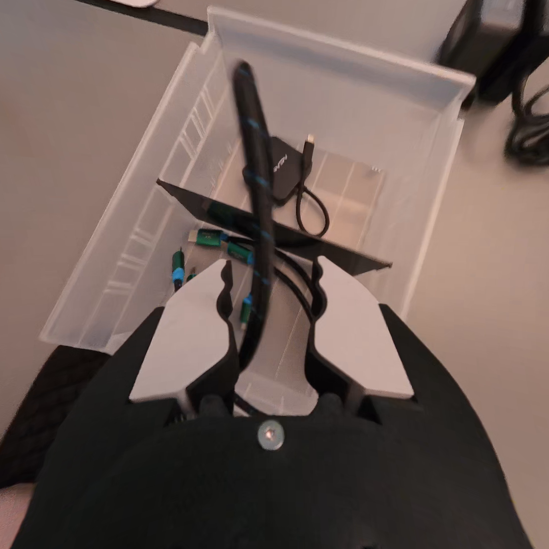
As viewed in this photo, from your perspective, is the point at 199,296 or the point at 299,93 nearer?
the point at 199,296

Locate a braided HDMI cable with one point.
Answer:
[258,184]

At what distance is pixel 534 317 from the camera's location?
0.783ft

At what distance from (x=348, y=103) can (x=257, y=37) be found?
9.3 centimetres

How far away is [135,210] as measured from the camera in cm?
17.9

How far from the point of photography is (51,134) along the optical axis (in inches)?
11.49

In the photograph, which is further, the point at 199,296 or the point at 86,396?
the point at 199,296

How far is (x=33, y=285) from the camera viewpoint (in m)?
0.262

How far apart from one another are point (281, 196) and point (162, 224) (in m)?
0.123

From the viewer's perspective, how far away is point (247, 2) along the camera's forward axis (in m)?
0.310

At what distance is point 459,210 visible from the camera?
0.848ft

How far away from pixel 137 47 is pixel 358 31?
29.1 cm

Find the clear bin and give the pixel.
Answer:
[341,59]

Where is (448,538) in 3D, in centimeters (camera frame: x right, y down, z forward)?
(2.8, 4.3, 3.7)

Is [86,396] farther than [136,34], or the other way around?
[136,34]

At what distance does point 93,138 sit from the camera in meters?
0.289

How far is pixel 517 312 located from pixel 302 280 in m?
0.226

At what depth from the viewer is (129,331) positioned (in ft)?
0.718

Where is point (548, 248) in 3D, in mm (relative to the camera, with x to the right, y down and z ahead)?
(296, -28, 249)

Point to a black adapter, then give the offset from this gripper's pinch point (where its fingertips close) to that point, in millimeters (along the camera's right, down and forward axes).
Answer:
(282, 169), offset (10, -109, 110)
